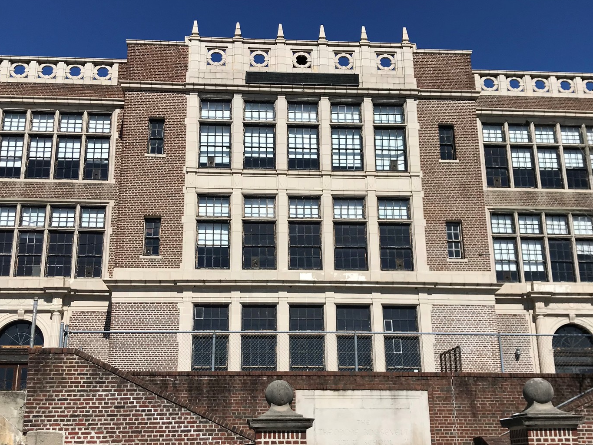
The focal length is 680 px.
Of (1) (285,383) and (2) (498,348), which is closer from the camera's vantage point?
(1) (285,383)

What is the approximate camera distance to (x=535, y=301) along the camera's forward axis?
24818 mm

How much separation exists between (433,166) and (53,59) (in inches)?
593

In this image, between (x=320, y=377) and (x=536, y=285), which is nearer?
(x=320, y=377)

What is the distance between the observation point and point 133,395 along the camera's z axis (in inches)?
533

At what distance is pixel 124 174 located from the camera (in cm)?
2429

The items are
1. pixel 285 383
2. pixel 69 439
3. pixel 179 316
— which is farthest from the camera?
pixel 179 316

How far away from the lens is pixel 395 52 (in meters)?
26.8

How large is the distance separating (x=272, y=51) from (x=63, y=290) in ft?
38.4

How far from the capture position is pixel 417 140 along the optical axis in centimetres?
2553

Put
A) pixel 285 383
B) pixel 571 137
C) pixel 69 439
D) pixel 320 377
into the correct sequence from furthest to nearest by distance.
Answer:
pixel 571 137 > pixel 320 377 > pixel 69 439 > pixel 285 383

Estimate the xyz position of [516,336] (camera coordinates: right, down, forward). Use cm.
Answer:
(711, 368, 2196)

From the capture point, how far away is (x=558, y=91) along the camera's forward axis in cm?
2828

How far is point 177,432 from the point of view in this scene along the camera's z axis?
43.6 ft

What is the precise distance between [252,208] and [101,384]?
11.6m

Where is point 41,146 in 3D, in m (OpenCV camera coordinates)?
(-9.63, -2.85, 25.68)

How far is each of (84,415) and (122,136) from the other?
14.1 m

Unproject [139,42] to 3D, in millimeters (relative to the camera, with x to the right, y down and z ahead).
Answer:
(-5875, -6710, 25781)

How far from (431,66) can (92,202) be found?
1389cm

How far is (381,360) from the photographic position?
72.6ft

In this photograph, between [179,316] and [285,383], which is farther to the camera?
[179,316]

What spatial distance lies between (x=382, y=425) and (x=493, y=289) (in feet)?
31.1

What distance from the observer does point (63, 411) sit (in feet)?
43.8
